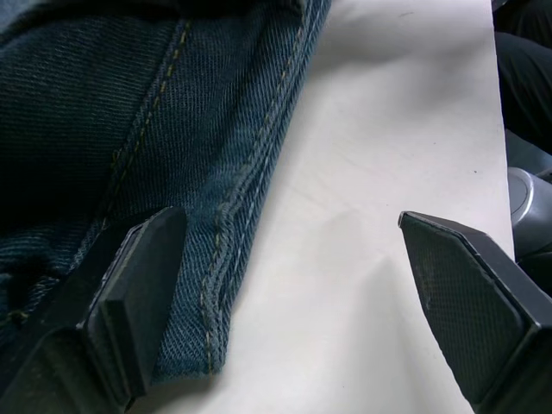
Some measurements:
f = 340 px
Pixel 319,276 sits 113 millimeters from the camera.
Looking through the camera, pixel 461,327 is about 70 millimeters away.
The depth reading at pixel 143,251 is 65 millimeters.
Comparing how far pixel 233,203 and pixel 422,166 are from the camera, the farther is pixel 422,166.
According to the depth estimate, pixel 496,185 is 146 millimeters from the camera.
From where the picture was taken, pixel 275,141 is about 108 millimeters away.
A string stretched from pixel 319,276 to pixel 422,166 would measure 70 millimeters.
